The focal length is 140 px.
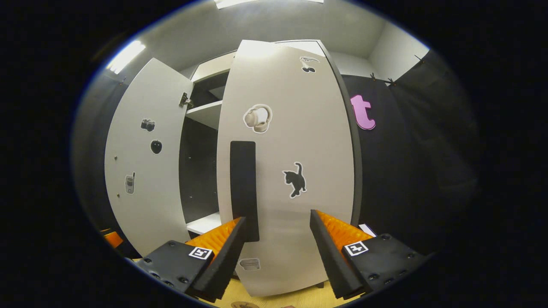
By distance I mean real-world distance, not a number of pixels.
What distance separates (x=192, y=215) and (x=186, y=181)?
14.3cm

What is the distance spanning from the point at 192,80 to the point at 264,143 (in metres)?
0.43

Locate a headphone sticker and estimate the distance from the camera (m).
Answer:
[257, 118], 0.230 m

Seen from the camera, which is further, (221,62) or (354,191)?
(221,62)

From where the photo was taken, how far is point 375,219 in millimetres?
549

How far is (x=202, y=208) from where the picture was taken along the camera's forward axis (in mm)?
436

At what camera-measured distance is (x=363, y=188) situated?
1.975ft

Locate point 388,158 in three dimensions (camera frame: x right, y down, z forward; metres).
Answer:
(0.655, 0.009, 0.581)

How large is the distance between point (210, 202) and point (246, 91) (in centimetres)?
48.5

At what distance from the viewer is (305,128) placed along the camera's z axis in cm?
23.0

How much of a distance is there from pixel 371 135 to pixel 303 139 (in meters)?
0.66

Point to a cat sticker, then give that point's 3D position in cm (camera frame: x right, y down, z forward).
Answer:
(294, 179), at (3.3, 4.2, 22.0)

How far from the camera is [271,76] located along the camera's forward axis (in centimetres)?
24.3

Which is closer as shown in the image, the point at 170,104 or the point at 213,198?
the point at 170,104

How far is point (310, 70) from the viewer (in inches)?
9.77

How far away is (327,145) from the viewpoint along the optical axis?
22.6 cm

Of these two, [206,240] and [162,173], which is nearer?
[206,240]

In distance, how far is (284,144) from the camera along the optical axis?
226mm

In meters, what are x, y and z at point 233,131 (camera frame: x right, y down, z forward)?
(-0.070, -0.051, 0.225)
